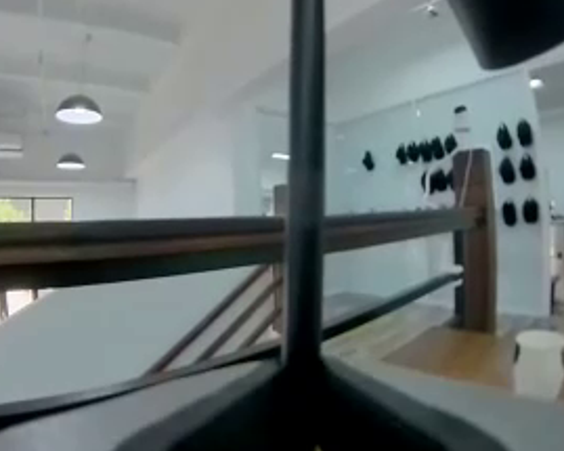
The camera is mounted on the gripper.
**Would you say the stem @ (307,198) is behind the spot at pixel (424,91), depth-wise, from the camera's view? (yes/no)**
No.

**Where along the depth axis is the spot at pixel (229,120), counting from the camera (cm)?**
349 centimeters.

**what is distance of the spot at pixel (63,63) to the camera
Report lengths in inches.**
162 inches.

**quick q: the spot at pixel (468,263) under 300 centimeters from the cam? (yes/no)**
Yes.

